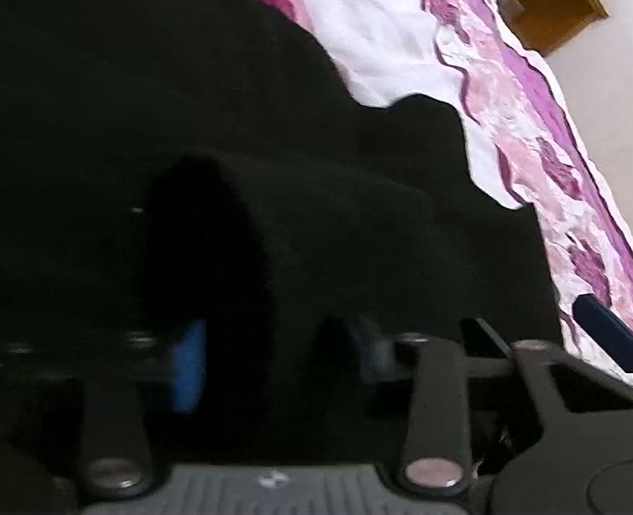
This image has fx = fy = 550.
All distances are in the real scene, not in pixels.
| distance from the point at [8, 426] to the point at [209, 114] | 6.0 in |
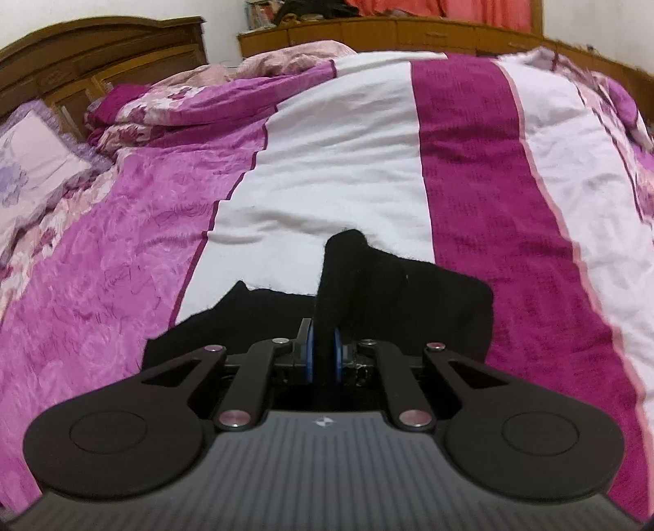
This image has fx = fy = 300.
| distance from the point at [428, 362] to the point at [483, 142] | 18.7 in |
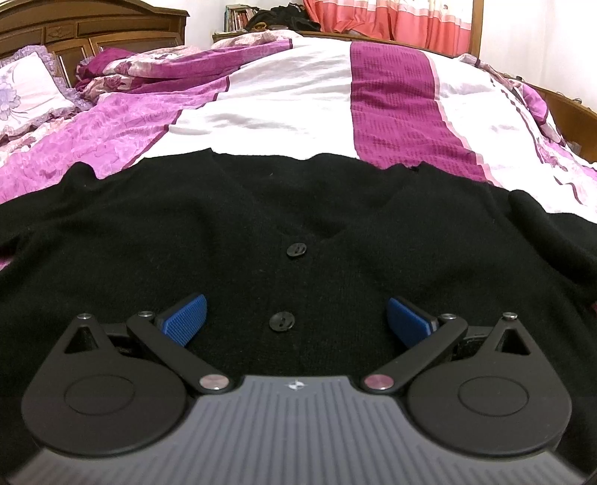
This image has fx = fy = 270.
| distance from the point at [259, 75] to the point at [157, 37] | 54.4 in |
